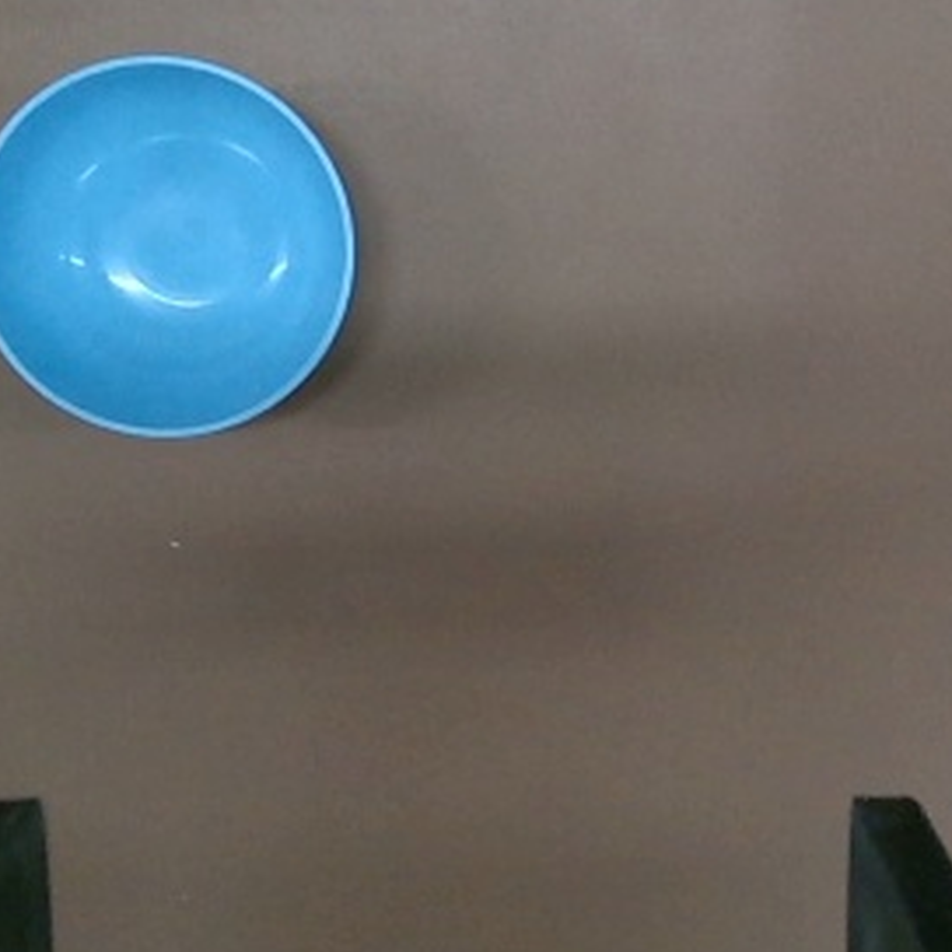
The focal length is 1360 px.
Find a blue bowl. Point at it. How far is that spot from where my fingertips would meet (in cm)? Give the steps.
Where the fingertips would meet: at (454, 825), depth ≈ 16.4 cm
Blue bowl: at (159, 211), depth ≈ 51.4 cm
Forward = object depth − fingertip depth = 51.4 − 16.4 = 35.0 cm
Right of the fingertips ≈ -13.4 cm
Down from the fingertips ≈ -10.1 cm
Distance = √(forward² + right² + down²) = √(35.0² + (-13.4)² + (-10.1)²) = 38.8 cm
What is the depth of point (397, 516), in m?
0.546
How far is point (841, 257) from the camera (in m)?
0.543
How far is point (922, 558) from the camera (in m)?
0.562
